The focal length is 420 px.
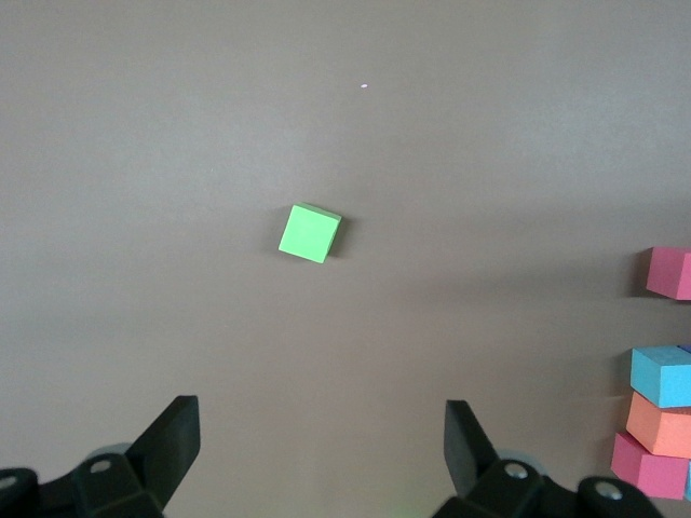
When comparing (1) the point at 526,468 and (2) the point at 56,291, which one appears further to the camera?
(2) the point at 56,291

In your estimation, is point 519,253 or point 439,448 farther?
point 439,448

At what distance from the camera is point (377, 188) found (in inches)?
22.31

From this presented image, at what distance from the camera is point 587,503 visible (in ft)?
0.306

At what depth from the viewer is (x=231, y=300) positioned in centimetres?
60.7

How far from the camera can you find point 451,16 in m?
0.522

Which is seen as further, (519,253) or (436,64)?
(519,253)

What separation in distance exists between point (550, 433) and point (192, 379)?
544 millimetres

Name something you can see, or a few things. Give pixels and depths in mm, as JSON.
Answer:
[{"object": "green cube", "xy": [310, 232], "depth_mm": 523}]

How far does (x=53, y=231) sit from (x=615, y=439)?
2.889 feet

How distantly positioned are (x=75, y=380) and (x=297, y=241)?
0.434m

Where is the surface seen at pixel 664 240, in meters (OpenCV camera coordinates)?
(0.426, -0.032, 0.560)

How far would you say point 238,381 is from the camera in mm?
630

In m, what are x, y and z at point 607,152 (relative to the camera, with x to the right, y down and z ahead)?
(0.338, -0.145, 0.543)

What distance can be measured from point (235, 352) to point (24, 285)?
1.089 feet

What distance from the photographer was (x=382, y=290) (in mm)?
592

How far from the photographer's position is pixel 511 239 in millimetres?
570

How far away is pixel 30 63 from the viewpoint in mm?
559
